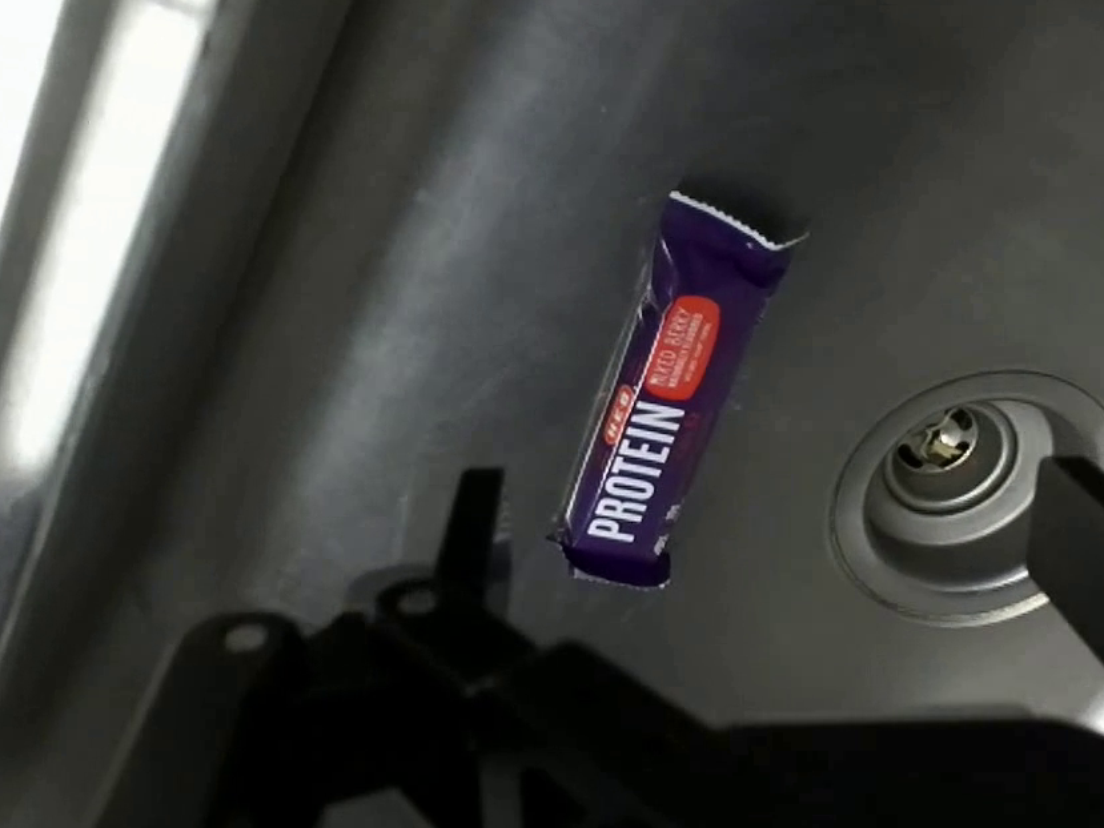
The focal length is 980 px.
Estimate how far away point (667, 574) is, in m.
0.369
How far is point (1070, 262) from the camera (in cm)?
33.4
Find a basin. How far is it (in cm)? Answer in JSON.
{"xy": [1084, 135], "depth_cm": 31.1}
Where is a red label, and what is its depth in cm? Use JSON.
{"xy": [687, 334], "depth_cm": 32.2}
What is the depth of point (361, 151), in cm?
27.6
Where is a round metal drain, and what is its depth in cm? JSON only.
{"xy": [935, 483], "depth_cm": 38.9}
